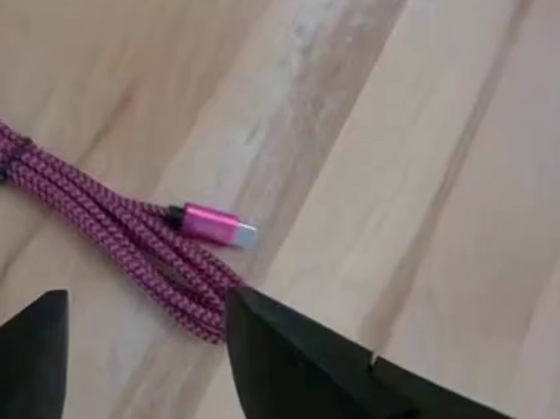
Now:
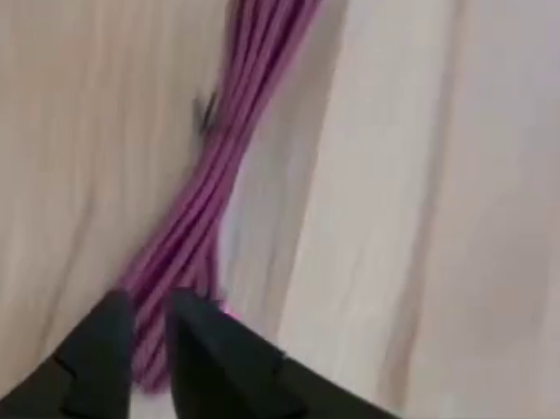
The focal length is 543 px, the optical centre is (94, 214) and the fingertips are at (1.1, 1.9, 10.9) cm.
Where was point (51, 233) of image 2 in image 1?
[83, 113]
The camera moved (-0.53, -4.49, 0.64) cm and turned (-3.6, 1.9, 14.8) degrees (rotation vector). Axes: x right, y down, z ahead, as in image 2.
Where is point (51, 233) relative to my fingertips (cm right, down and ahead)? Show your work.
In image 1: (83, 113)
Lens distortion: small
Corrected for the turn = (83, 113) rotated by (3.6, -1.9, -14.8) degrees = (35, 86)
Disparity in y = 86 − 233 = -147 px
Pixels from centre = 86 − 214 = -128 px
Depth = (focal length × move down − pixels from centre × move ahead) / disparity = (543 × (-4.49) − (-128) × 0.64) / (-147) = (-2438.07 − (-81.92)) / (-147) = -2356.15 / (-147) = 16.0 cm
Right of the camera = (x − centre x) × depth / focal length = (51 − 94) × 16.0 / 543 = -1.3 cm
Down from the camera = (y − centre y) × depth / focal length = (233 − 214) × 16.0 / 543 = 0.6 cm
Offset = (right, down, depth) − fingertips = (-1.3, 0.6, 16.0) − (1.1, 1.9, 10.9) = (-2.4, -1.3, 5.1) cm
Is that point where the fingertips would close? no
